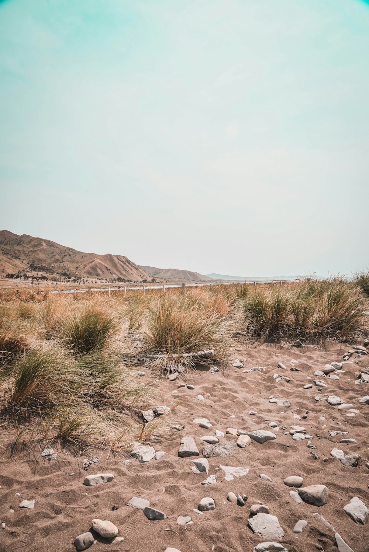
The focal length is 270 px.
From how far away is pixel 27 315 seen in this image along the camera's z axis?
267 inches

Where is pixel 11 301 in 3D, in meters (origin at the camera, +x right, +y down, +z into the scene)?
(-5.45, 0.82, 8.58)

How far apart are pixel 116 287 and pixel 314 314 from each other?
17897mm

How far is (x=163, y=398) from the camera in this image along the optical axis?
3.53 metres

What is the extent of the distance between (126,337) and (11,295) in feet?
44.8

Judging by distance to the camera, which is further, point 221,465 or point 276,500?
point 221,465

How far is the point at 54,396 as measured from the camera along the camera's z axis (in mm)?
2965

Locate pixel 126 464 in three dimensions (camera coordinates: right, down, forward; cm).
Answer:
(-49, 159, 229)

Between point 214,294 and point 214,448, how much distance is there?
6.83 m

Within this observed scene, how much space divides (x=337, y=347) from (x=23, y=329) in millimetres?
5906

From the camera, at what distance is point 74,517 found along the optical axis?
5.73 feet

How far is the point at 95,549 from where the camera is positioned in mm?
1542

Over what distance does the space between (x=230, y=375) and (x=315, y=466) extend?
7.01 feet

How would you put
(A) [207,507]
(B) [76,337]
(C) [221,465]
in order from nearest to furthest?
(A) [207,507], (C) [221,465], (B) [76,337]

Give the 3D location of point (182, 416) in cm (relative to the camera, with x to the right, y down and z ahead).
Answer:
(-2, 162, 312)

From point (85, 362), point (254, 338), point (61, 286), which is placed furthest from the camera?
point (61, 286)

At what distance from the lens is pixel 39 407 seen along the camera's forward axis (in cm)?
284

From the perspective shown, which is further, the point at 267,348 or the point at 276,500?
the point at 267,348

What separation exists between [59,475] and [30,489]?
21 centimetres

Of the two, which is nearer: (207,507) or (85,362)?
(207,507)

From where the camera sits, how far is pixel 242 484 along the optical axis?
6.76ft

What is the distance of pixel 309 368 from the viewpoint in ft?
15.0

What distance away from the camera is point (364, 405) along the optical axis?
10.9ft
